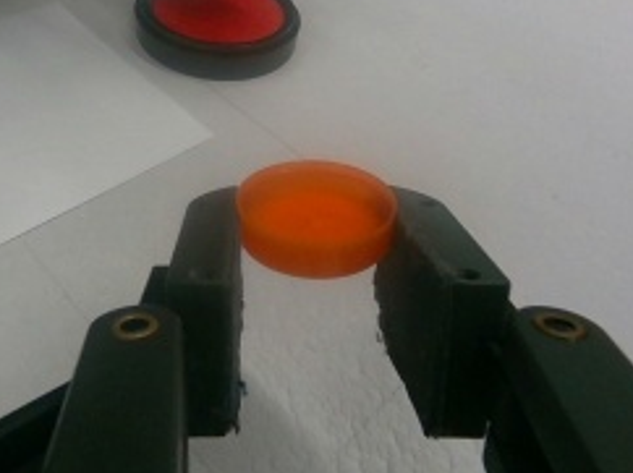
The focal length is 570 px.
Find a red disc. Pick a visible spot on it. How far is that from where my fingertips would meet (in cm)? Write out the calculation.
Where the fingertips would meet: pixel (305, 236), depth ~ 11.2 cm
Red disc: pixel (213, 9), depth ~ 23.6 cm
Ahead = object depth - fingertip depth = 23.6 - 11.2 = 12.4 cm
Right of the fingertips ~ -2.9 cm
Down from the fingertips ~ -8.7 cm
Total distance = sqrt(ahead**2 + right**2 + down**2) = sqrt(12.4**2 + (-2.9)**2 + (-8.7)**2) = 15.4 cm
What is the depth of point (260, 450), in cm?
13.1
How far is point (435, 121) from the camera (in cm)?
22.3
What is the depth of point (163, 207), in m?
0.177
